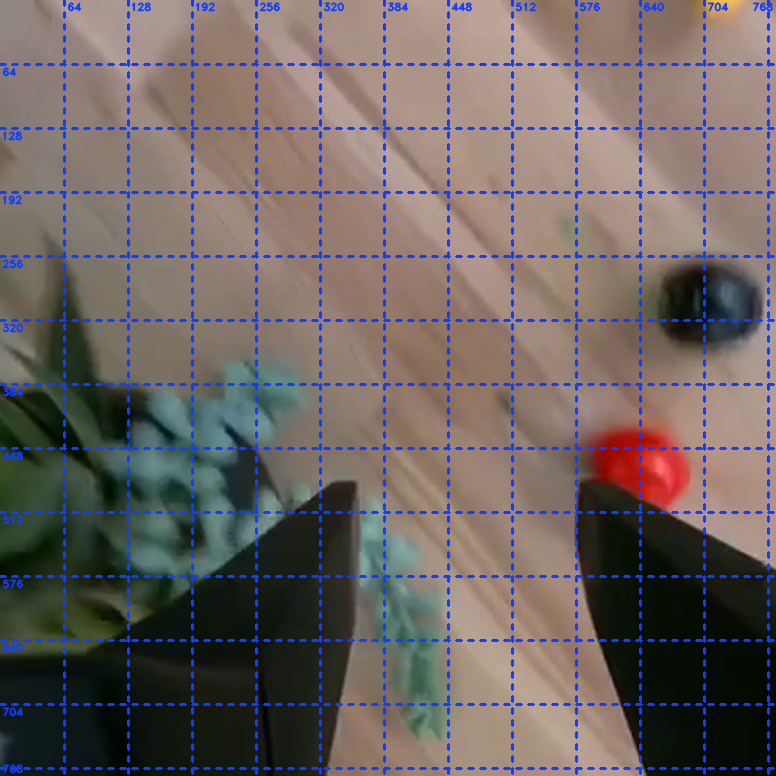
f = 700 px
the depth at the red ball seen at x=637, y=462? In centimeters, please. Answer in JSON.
{"answer_cm": 18}
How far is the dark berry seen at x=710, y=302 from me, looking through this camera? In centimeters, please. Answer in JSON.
{"answer_cm": 17}
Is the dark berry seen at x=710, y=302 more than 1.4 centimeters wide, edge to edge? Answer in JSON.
{"answer": true}
